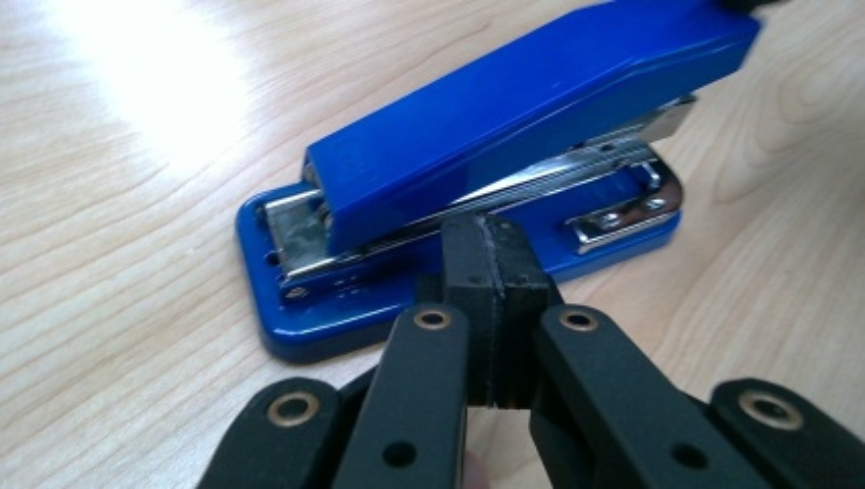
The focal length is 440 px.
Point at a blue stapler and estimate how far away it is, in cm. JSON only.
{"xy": [515, 141], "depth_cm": 9.6}
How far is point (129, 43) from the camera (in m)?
0.17
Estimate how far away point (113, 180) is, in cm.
13.4
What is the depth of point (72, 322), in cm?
10.8
